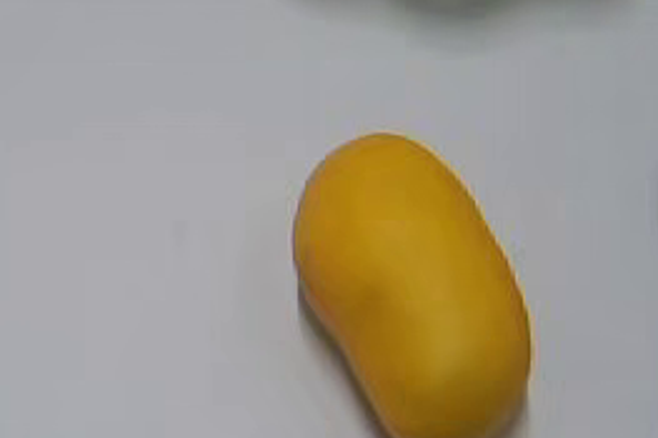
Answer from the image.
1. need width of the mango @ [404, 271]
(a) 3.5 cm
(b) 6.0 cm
b
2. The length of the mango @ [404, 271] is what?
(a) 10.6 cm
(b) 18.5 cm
a
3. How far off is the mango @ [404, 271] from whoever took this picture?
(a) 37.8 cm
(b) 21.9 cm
a
